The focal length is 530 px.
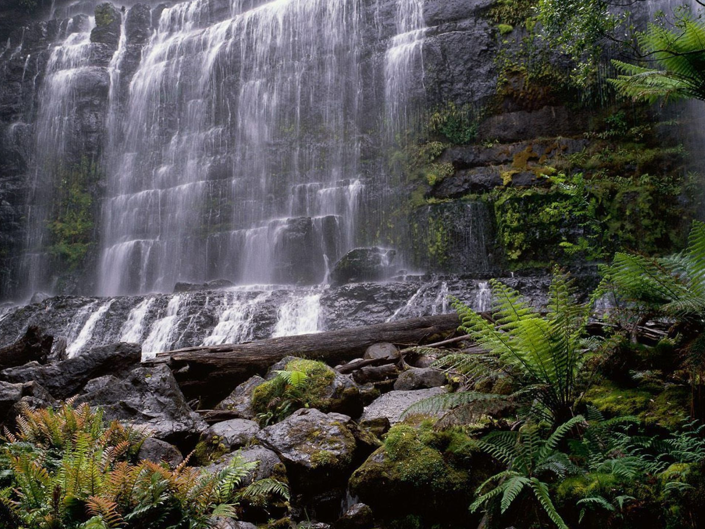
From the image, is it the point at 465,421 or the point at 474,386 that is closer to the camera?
the point at 465,421

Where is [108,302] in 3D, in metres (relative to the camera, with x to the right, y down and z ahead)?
(-5.53, 0.86, 11.58)

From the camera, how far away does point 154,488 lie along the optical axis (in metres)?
2.47

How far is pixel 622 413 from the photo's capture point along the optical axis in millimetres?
2902

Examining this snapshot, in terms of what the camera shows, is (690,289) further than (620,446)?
Yes

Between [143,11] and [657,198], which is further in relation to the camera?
[143,11]

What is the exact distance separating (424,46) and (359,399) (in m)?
13.3

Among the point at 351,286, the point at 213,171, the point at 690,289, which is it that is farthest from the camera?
the point at 213,171

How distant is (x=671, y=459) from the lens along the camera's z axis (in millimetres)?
2535

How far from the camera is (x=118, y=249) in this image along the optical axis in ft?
54.6

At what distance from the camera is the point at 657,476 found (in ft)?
7.64

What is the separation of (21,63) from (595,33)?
2119cm

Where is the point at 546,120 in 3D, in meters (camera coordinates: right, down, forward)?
(4.80, -3.57, 13.53)

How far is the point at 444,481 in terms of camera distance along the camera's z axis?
3.02 meters

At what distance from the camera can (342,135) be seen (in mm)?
15717

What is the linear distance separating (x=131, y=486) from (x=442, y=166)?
12.3 m

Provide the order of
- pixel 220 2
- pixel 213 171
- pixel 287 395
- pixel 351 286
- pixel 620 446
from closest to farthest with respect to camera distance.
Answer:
1. pixel 620 446
2. pixel 287 395
3. pixel 351 286
4. pixel 213 171
5. pixel 220 2

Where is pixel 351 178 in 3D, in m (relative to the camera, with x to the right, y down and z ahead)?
(-0.03, -2.43, 15.02)

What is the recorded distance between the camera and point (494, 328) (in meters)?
3.27

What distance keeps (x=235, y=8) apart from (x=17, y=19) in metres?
11.5

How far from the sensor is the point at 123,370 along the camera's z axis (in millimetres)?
5930

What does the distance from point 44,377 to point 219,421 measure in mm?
2453

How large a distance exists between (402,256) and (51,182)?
44.6ft
